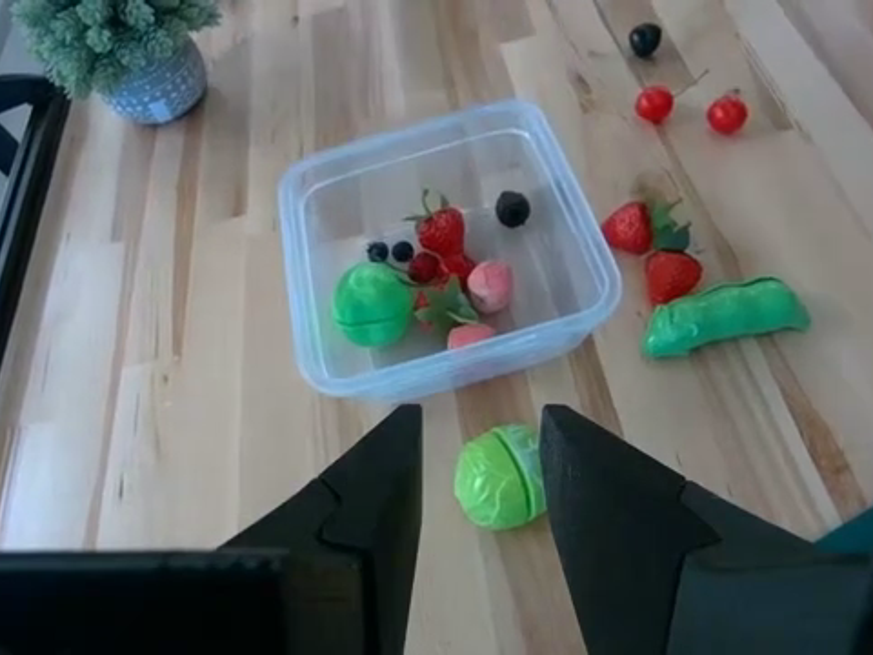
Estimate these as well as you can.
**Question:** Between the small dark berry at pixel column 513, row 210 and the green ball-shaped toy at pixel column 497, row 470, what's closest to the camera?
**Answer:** The green ball-shaped toy.

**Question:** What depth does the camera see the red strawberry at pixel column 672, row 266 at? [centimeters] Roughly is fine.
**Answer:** 34 cm.

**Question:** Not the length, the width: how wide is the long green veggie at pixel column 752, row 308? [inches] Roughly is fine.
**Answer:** 1 in.

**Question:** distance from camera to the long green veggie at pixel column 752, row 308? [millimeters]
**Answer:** 324 mm.

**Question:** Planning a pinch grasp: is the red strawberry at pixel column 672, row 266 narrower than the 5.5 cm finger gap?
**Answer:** Yes.

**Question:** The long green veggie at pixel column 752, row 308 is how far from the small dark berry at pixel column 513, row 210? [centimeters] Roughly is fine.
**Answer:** 16 cm.

